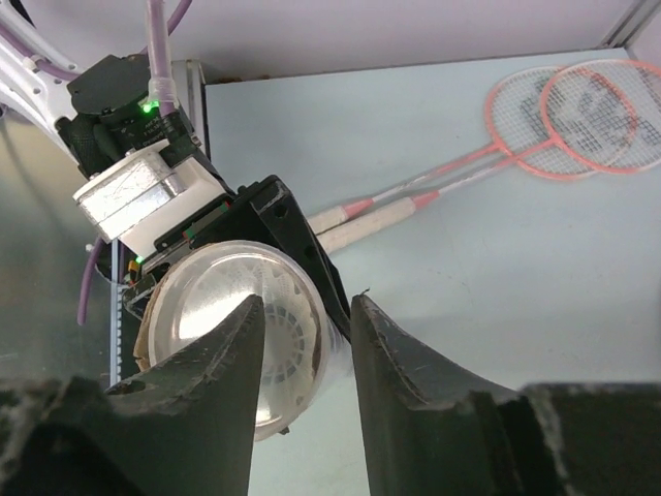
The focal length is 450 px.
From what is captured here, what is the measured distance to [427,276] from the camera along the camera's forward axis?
1.918ft

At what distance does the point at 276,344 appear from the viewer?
0.516 feet

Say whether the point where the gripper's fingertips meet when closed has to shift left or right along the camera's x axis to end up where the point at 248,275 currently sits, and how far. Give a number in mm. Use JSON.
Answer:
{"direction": "left", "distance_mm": 21}

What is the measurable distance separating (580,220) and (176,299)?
0.63m

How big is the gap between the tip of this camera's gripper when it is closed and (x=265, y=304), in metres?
0.02

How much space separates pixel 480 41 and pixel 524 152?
229mm

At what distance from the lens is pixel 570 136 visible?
682 mm

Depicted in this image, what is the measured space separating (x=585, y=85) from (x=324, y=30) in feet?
1.38

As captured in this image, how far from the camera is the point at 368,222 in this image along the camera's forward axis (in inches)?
23.11

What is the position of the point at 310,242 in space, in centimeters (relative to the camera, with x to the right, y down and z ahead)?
(-1.2, -0.3, 25.2)

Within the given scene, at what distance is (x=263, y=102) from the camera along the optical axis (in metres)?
0.67

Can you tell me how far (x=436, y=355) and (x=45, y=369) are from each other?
21.59 inches

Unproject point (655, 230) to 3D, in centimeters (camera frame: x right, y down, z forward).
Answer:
(45.3, -2.4, 64.0)

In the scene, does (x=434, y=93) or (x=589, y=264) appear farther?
(x=434, y=93)

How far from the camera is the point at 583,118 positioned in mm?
697

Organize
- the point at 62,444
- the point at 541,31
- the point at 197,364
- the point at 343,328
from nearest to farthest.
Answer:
1. the point at 62,444
2. the point at 197,364
3. the point at 343,328
4. the point at 541,31

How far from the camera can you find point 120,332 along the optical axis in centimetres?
52.0

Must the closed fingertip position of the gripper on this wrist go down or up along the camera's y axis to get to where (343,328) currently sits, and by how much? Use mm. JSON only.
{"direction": "down", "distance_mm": 30}

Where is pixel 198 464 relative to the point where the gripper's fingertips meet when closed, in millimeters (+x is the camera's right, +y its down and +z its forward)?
(-11, 14, -84)

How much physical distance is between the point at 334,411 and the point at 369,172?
326mm

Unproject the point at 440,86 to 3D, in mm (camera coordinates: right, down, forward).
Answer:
(173, -255, 710)

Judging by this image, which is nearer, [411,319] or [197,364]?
[197,364]

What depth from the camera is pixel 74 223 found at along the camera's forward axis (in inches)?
22.45

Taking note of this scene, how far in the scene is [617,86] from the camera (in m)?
0.73

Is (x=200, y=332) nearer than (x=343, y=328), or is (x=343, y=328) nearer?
(x=200, y=332)

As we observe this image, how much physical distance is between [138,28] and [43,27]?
128mm

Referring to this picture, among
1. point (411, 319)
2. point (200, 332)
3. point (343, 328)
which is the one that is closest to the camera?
point (200, 332)
